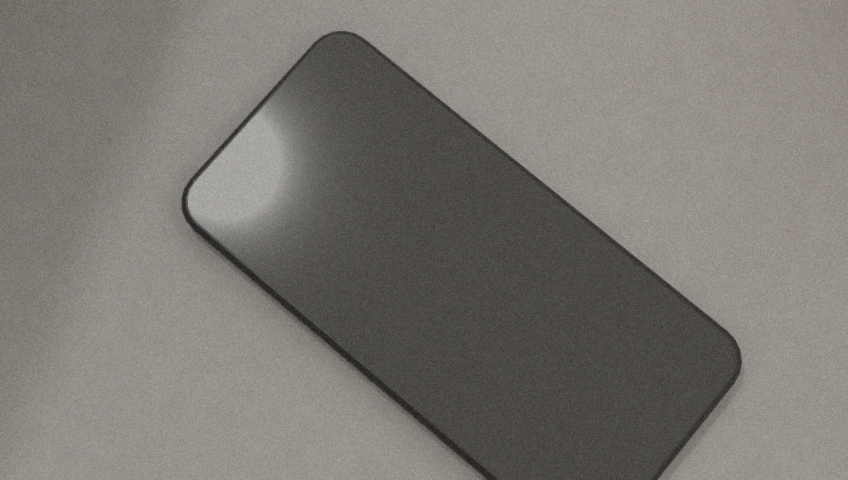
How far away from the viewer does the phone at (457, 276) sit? about 36.4 centimeters
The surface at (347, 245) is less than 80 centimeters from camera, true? yes
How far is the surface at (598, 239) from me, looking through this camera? about 36.6 centimeters
